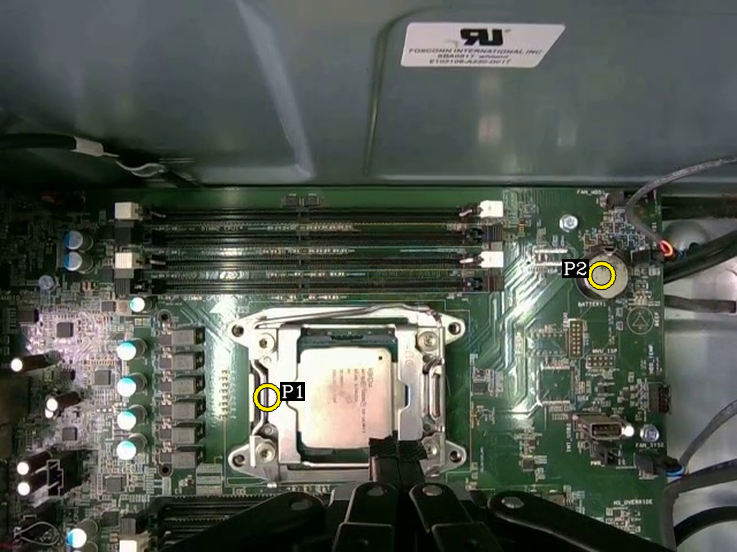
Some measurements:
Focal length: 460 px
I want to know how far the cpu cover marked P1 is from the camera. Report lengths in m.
0.193 m
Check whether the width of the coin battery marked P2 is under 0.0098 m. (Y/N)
N
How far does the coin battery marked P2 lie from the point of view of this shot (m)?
0.197 m
